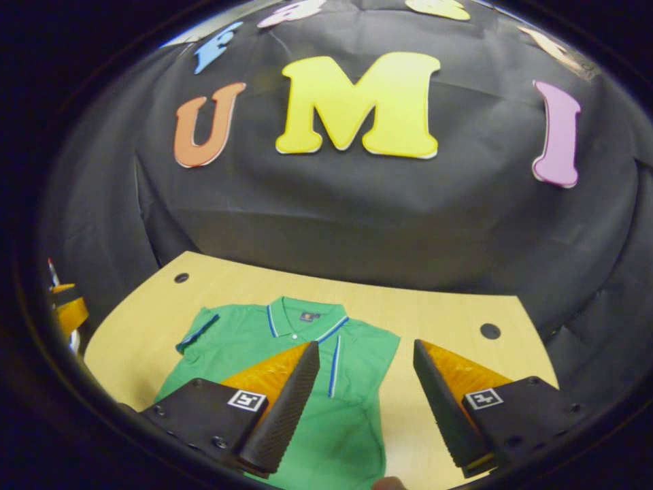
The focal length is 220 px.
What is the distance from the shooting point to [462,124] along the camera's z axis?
0.965 feet

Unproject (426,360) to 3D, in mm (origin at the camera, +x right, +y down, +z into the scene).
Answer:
(55, 77, 101)

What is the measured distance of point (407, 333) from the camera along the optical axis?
0.38 m

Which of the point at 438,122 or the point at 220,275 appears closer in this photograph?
the point at 438,122

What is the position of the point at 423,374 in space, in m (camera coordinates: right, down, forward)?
(0.054, 0.089, 0.099)

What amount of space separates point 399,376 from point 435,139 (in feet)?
1.63

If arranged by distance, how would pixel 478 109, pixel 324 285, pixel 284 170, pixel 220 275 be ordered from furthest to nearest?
pixel 220 275
pixel 324 285
pixel 284 170
pixel 478 109

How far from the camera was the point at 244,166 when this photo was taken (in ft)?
1.63

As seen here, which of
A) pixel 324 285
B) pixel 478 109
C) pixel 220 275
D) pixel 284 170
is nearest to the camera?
pixel 478 109

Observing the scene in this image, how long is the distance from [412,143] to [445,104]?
0.407ft

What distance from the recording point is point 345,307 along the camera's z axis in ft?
1.55

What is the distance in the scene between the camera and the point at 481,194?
13.49 inches

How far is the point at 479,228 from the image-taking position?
37.9 centimetres

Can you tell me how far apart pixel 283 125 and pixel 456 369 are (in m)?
0.54

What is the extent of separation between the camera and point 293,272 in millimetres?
609

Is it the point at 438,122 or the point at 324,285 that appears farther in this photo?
the point at 324,285

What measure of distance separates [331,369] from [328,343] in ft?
0.22

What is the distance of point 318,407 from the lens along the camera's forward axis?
0.811 ft

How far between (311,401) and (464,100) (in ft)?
2.20

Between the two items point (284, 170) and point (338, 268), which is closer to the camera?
point (284, 170)

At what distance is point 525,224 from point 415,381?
0.44 meters

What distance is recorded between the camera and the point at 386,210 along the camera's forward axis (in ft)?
1.43

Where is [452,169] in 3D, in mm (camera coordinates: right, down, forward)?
(237, -169, 347)
